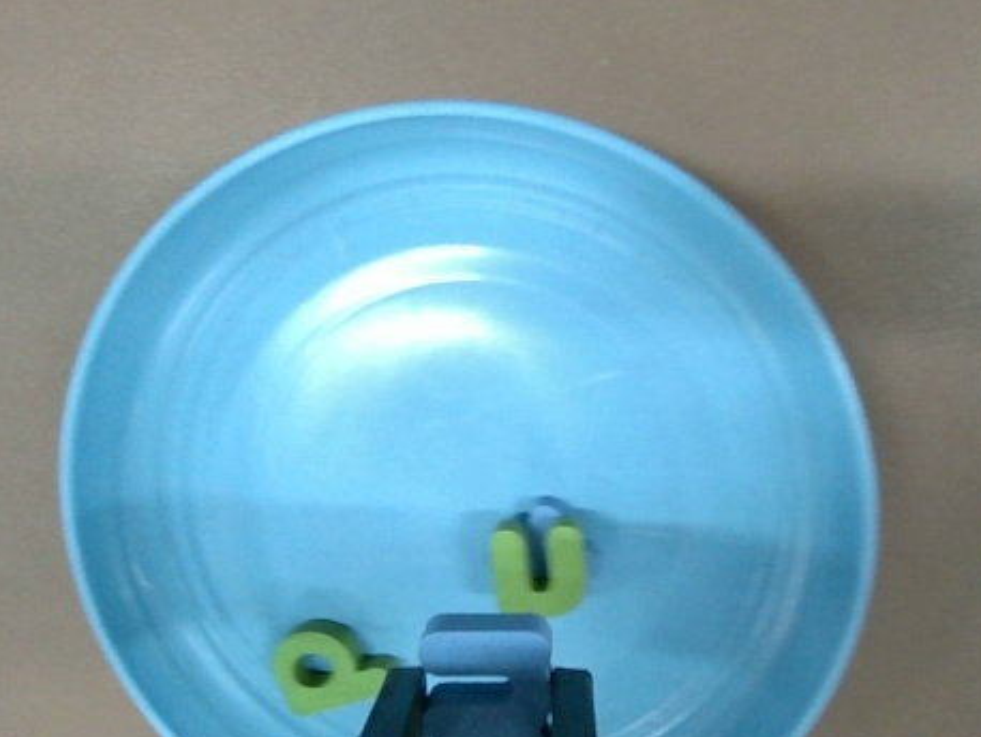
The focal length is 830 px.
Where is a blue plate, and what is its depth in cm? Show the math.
Pixel: (425, 318)
Endpoints: (62, 453), (870, 449)
Span in the image = sqrt((870 - 62)^2 + (453 - 449)^2) = 808 px
True span ≈ 19.3 cm
Depth = focal length * true span / span in the image = 830 * 19.3 / 808 = 19.8 cm
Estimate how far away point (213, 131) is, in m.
0.211
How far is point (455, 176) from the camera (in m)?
0.195
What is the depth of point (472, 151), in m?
0.189
